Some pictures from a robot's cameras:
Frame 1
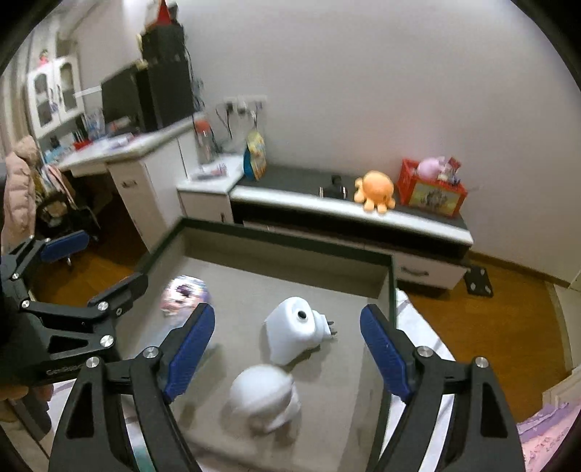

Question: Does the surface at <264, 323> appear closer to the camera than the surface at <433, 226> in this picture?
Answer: Yes.

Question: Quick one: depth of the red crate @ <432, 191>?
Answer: 0.828 meters or so.

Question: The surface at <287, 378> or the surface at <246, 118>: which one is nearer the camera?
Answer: The surface at <287, 378> is the nearer one.

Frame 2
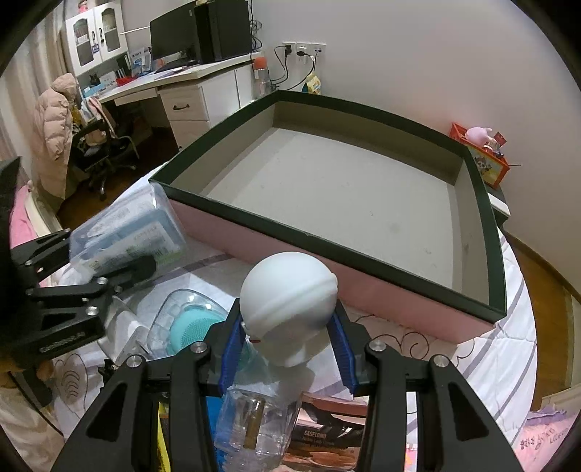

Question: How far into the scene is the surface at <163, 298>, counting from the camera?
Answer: Estimated at 0.152 meters.

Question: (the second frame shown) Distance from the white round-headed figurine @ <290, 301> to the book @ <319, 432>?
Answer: I get 0.067 meters.

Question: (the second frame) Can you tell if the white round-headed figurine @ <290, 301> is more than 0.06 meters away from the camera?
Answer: Yes.

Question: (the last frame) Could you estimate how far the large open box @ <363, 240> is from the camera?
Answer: Around 0.176 meters.

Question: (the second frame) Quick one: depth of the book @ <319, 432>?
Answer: 0.077 meters, roughly.

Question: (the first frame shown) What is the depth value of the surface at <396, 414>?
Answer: About 0.153 meters.

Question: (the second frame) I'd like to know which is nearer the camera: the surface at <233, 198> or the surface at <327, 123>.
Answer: The surface at <233, 198>, by the look of it.

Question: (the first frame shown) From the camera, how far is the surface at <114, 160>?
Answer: The depth is 0.749 meters.

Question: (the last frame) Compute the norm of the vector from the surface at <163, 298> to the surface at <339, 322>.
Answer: 0.133 meters

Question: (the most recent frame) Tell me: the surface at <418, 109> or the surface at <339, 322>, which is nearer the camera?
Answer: The surface at <339, 322> sits closer.

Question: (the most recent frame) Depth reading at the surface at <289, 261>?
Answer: Looks like 0.093 meters.

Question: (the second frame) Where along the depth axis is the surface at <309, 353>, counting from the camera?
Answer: About 0.106 meters.

